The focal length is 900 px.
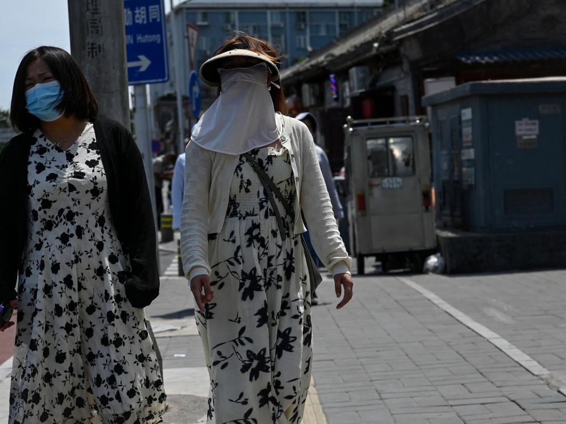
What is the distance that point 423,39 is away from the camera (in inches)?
703

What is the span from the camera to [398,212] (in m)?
12.1

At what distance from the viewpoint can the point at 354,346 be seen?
7.08m

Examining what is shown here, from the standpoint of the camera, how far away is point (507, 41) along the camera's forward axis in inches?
735

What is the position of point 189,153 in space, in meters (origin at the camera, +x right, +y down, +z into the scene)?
(-0.39, -0.24, 3.73)

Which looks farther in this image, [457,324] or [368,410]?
[457,324]

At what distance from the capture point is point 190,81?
55.4 ft

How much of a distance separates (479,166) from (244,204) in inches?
329

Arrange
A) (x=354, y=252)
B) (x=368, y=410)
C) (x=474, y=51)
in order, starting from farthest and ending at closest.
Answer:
1. (x=474, y=51)
2. (x=354, y=252)
3. (x=368, y=410)

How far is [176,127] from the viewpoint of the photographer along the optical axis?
50.2 metres

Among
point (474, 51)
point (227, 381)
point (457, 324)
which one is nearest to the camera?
point (227, 381)

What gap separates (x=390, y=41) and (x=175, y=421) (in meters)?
14.3

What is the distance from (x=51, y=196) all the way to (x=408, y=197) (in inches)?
352

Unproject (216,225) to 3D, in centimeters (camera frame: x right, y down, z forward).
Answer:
(-27, 5, 365)

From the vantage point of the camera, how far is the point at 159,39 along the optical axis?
9.06 m

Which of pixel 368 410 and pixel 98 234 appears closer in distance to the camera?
pixel 98 234

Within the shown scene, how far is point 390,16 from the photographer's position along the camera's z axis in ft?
100

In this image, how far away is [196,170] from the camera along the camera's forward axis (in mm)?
3706

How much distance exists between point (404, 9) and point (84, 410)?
25.1 m

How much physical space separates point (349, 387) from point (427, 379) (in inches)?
20.6

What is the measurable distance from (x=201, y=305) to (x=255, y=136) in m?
0.73

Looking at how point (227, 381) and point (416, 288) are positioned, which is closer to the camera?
point (227, 381)

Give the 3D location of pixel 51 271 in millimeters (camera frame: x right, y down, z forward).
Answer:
(-915, 234, 3546)
